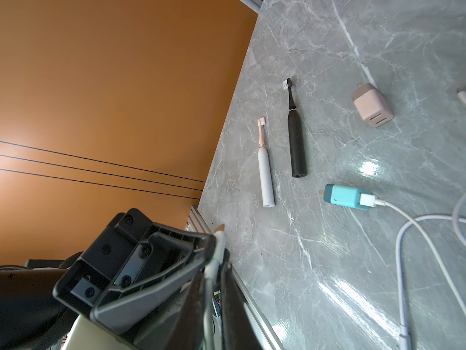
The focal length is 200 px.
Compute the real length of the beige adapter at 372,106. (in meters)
It comes to about 0.06 meters.
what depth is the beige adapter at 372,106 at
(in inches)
Somewhere near 10 inches.
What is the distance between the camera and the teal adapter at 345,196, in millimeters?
Roughly 281 millimeters.
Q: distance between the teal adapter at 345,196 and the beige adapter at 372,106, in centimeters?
Close to 12 centimeters.
